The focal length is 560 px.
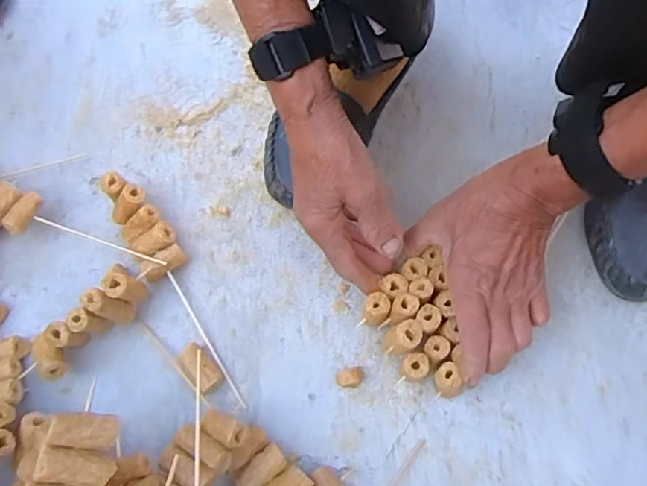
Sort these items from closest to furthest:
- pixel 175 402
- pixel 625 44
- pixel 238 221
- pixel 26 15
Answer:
pixel 625 44, pixel 175 402, pixel 238 221, pixel 26 15

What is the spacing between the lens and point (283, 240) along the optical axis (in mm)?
480

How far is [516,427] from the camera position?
41.6cm

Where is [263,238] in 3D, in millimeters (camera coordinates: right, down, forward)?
(-52, -4, 482)

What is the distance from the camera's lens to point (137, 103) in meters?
0.532

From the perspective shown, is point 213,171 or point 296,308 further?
point 213,171

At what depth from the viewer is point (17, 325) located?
0.468m

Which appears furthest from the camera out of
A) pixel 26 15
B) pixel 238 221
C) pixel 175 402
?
pixel 26 15

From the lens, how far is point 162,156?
51.5 cm

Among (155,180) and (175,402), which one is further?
(155,180)

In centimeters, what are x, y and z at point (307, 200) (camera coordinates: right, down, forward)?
(-1.1, -2.9, 38.0)

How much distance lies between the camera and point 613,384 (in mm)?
418

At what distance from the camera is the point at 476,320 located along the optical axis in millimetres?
379

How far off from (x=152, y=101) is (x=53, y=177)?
113 mm

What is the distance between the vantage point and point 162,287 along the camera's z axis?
0.468m

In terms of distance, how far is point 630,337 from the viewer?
429 mm

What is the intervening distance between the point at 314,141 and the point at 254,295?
0.160 m

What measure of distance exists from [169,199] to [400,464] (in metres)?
0.294

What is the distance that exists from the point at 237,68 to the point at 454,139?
0.713ft

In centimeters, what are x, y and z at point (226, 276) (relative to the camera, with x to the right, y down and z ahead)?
(-8.2, 2.8, 47.2)

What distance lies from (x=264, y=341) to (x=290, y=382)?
0.039 m

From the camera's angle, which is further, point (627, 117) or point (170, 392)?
point (170, 392)

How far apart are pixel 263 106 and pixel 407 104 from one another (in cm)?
13.4
